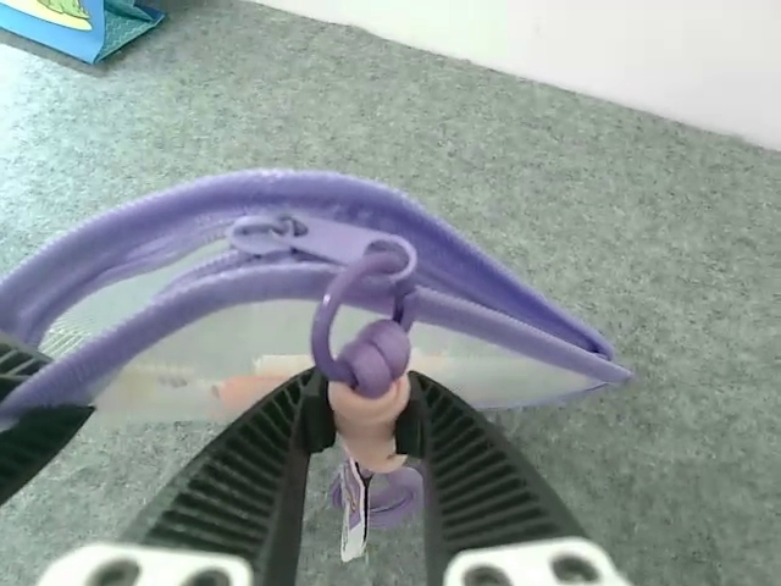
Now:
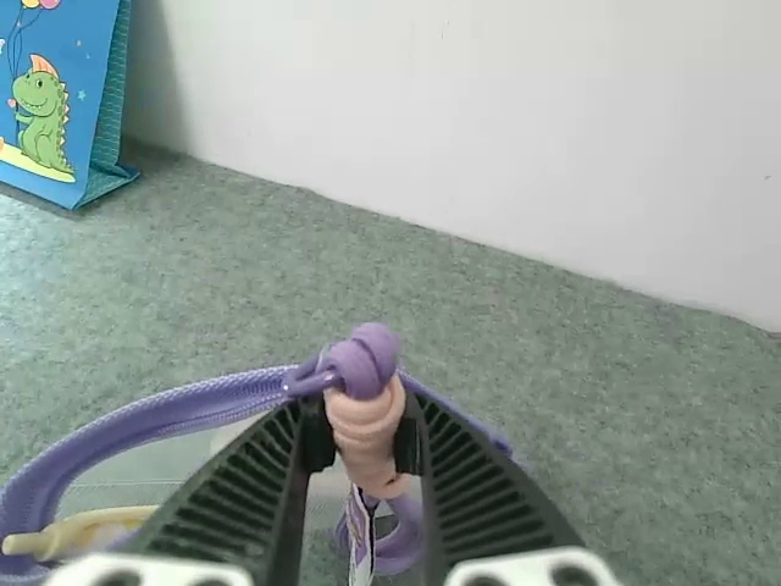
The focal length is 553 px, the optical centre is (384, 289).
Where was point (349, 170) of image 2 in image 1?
out of view
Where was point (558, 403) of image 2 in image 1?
[663, 289]
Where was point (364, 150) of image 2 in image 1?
out of view
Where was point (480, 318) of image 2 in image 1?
[569, 185]
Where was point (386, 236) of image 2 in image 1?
[453, 84]
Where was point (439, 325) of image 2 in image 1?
[519, 195]
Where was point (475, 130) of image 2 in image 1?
out of view
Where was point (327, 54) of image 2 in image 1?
out of view
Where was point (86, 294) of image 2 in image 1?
[117, 163]
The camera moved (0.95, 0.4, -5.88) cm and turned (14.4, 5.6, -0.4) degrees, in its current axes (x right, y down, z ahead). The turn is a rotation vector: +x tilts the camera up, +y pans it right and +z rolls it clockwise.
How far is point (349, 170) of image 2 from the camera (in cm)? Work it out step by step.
Match in image 1: out of view, so can't triangulate
Estimated depth: about 55.1 cm
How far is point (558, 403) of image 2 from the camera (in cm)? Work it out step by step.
Match in image 1: (663, 289)
Lens distortion: small
Corrected for the turn = (663, 289) rotated by (-14.4, -5.6, 0.4) degrees = (605, 430)
Shift in x = 605 - 558 = 47 px
Pixels from centre = 605 - 384 = 221 px
Depth = (focal length * move right - pixels from centre * move ahead) / shift = (553 * 0.95 - 221 * (-5.88)) / 47 = (525.35 - (-1299.48)) / 47 = 1824.83 / 47 = 38.8 cm
